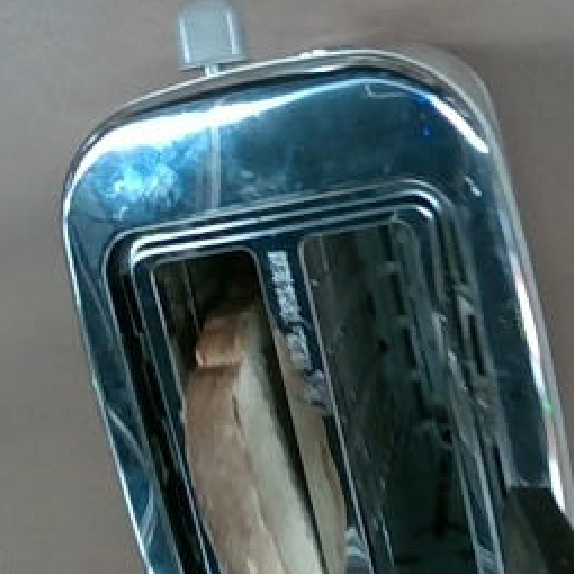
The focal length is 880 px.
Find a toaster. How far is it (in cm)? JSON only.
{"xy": [327, 187], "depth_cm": 27.3}
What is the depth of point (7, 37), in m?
0.48
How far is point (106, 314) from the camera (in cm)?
29.5
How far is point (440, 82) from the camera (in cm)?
27.2
